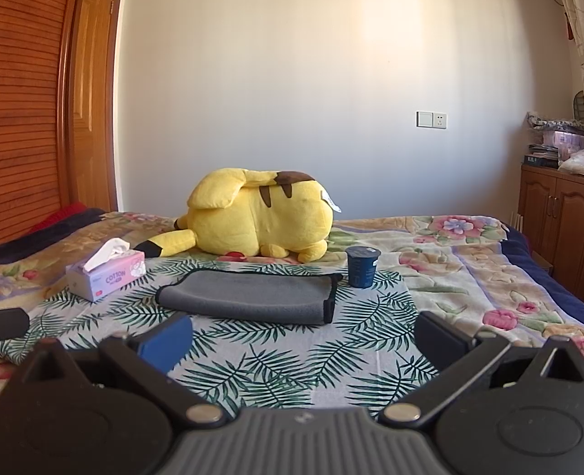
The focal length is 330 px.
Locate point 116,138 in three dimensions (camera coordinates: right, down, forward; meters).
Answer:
(-1.125, -0.630, 1.881)

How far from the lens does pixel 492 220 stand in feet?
3.247

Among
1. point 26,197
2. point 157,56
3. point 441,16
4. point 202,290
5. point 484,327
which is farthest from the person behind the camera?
point 157,56

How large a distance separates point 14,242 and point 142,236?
1.335 ft

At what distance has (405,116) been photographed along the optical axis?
1.633 metres

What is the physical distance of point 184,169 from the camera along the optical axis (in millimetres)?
1897

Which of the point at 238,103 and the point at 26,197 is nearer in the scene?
the point at 26,197

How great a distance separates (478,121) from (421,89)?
0.367 meters

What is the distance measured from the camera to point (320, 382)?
0.361m

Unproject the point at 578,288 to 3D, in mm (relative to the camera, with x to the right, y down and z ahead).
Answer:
(1203, 220, 1026)

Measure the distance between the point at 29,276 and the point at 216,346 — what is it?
53.4 centimetres

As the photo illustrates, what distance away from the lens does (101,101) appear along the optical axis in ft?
5.577

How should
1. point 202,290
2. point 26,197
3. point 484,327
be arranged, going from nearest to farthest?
point 484,327 → point 202,290 → point 26,197

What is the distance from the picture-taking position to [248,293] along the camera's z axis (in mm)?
569

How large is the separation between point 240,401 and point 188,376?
3.26 inches

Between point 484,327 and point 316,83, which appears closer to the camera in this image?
point 484,327

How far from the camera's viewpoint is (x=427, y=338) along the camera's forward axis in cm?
10.6

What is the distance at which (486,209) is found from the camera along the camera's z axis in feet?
5.537

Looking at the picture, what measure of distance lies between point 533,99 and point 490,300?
1616 mm

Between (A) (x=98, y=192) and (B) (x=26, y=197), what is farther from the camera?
(A) (x=98, y=192)

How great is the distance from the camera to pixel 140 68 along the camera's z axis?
1.749m

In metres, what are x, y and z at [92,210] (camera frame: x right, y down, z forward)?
(-0.708, -0.093, 1.043)

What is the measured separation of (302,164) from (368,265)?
1.270 m
